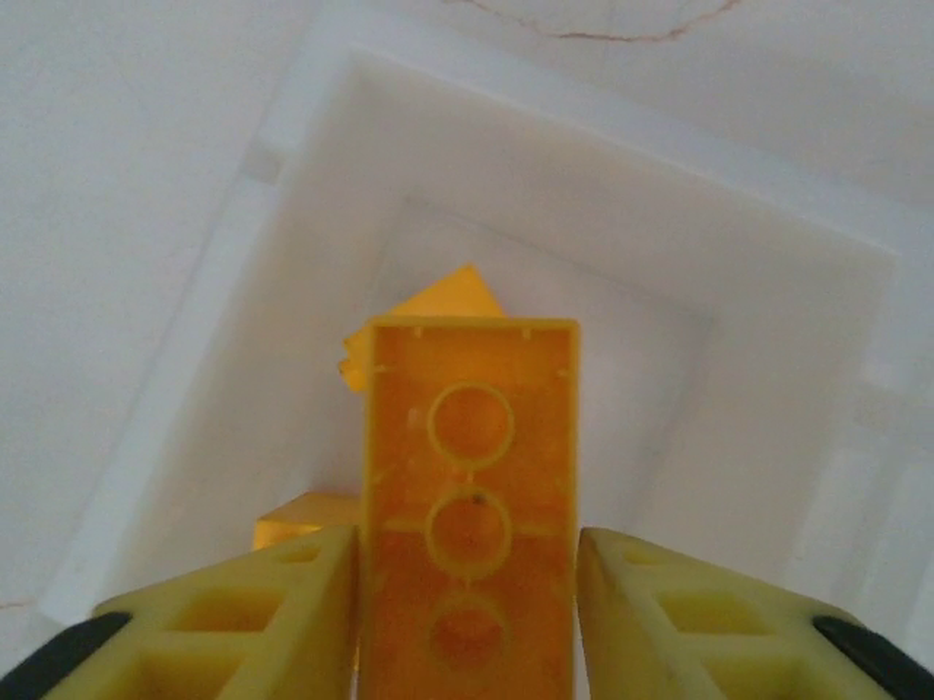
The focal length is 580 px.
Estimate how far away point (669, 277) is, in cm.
15.0
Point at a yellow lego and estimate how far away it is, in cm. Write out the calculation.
Location: (469, 535)
Endpoints: (365, 507), (575, 511)
Size in pixels = sqrt((575 - 365)**2 + (511 - 507)**2) = 210 px
Actual size ~ 3.1 cm
Depth = focal length * actual size / size in pixels = 580 * 3.1 / 210 = 8.6 cm
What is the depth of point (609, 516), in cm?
16.6
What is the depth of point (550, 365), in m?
0.087
